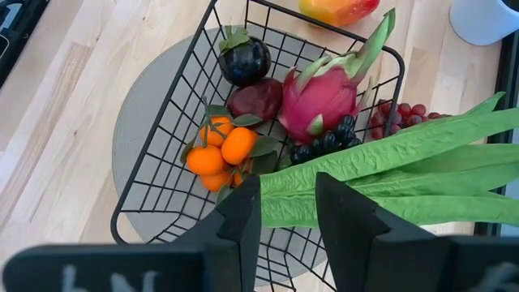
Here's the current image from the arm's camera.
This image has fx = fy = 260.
Q: If this photo were turned upside down, would the deep red fruit at (404, 108) show up to the right or left of the dark round fruit at (244, 62)?
A: left
Q: If the gripper were lined up over the dark round fruit at (244, 62) but meant to reach the deep red fruit at (404, 108), which way should it shift in the image, right or left?
A: right
